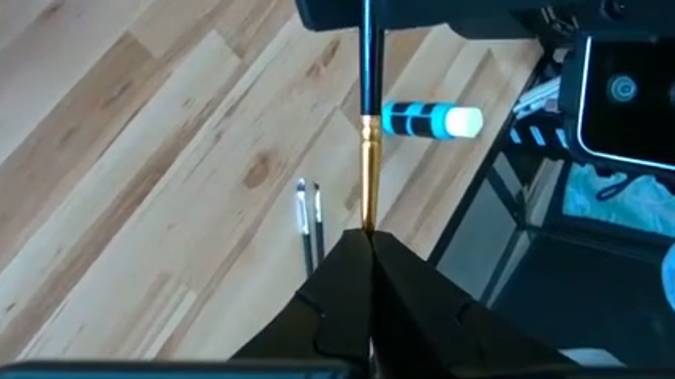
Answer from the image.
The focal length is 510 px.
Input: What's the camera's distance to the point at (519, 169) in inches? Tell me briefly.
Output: Roughly 91.5 inches from the viewpoint.
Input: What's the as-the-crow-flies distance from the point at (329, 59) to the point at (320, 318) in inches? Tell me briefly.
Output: 16.5 inches or so.
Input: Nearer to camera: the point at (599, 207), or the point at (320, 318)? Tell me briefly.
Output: the point at (320, 318)
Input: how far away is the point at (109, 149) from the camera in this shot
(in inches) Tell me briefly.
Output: Depth: 13.8 inches.
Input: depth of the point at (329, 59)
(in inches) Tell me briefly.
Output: It's roughly 18.3 inches from the lens.
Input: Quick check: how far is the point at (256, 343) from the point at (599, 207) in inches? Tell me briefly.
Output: It comes to 99.7 inches.
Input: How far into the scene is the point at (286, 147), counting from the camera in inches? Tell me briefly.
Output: 17.7 inches or so.
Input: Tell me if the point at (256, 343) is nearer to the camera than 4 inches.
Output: Yes
